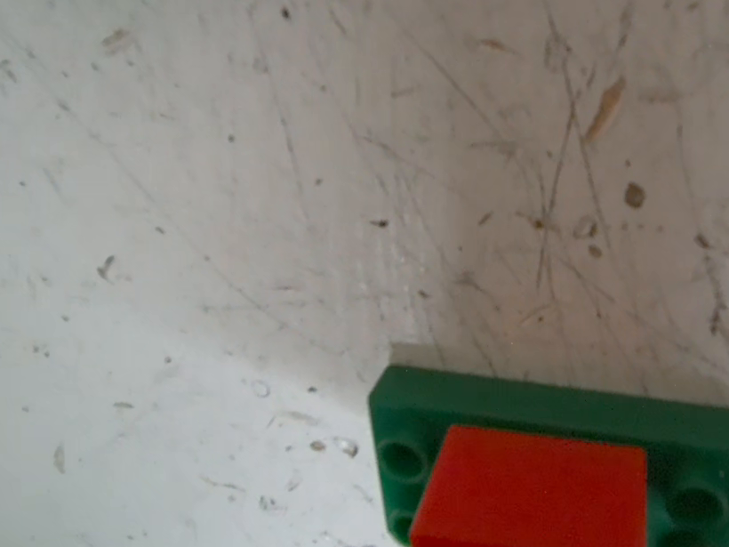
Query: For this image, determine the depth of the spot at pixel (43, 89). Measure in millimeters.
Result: 118 mm
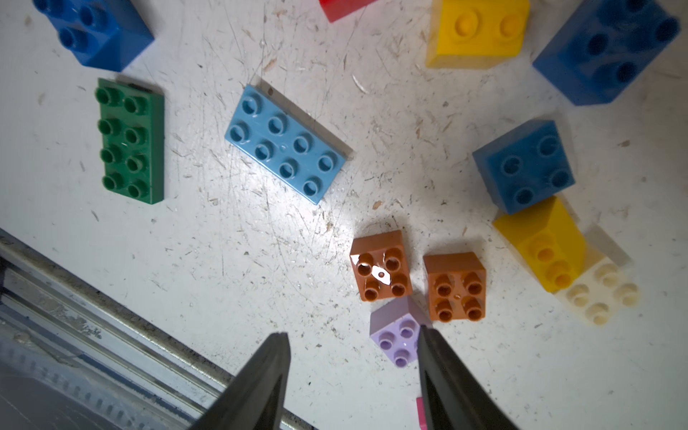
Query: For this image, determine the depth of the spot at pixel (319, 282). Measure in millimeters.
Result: 172 mm
